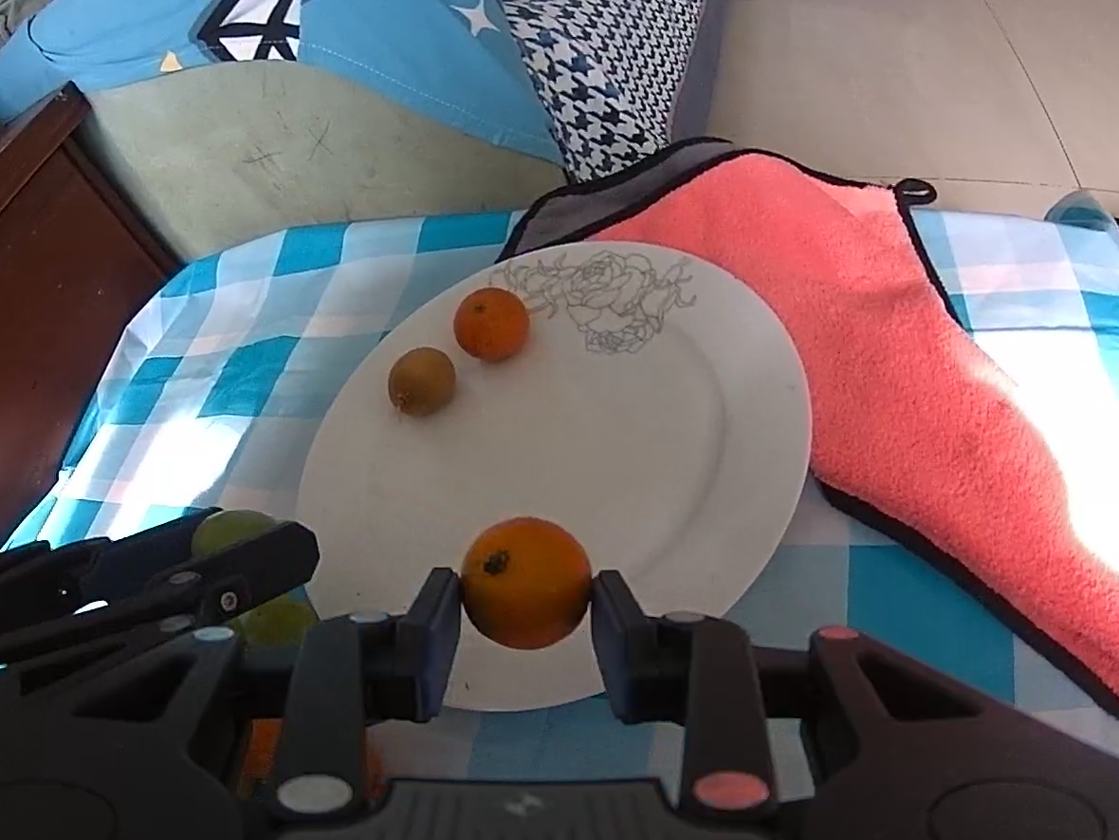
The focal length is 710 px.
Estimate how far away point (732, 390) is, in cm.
24.3
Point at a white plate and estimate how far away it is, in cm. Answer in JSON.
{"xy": [627, 446], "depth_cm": 25.4}
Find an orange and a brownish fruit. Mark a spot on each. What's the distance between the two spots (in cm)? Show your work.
Orange: pixel (527, 585), depth ≈ 13.2 cm
Brownish fruit: pixel (423, 378), depth ≈ 28.7 cm
Gap across the image ≈ 6.3 cm
Depth gap = 28.7 - 13.2 = 15.5 cm
Straight-line distance = sqrt(gap across the image^2 + depth gap^2) = sqrt(6.3^2 + 15.5^2) = 16.7 cm
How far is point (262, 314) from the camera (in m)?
0.418
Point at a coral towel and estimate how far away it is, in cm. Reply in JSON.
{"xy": [959, 351], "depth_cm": 19.4}
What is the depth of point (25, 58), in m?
0.364
